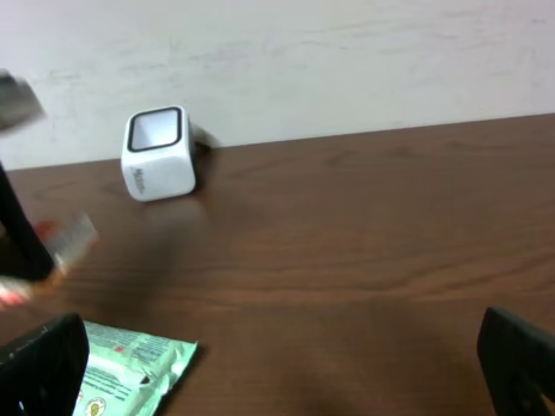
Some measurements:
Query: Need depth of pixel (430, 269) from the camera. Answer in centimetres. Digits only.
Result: 32.6
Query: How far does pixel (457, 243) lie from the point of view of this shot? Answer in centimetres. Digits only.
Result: 34.7
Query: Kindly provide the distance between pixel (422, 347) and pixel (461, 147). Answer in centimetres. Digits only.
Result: 31.8
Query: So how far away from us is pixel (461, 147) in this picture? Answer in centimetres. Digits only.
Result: 49.5
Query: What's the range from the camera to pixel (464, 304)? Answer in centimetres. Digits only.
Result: 29.0
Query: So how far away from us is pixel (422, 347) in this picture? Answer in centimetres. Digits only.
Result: 26.6
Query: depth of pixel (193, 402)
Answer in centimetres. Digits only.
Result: 26.0
